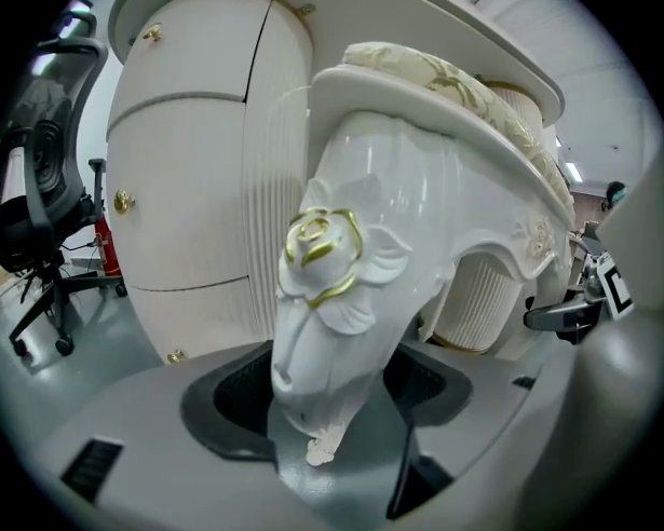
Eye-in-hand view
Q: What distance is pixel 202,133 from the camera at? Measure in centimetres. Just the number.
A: 11.2
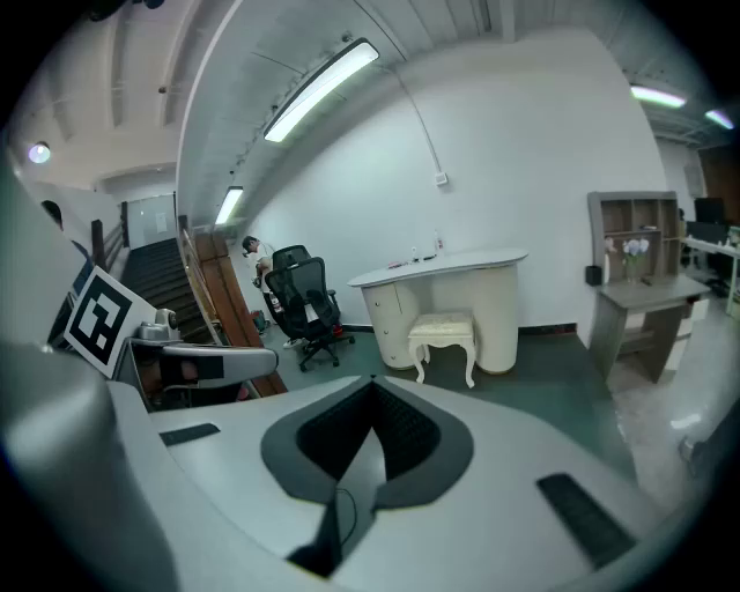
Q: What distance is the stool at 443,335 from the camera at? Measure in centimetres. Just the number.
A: 88.7
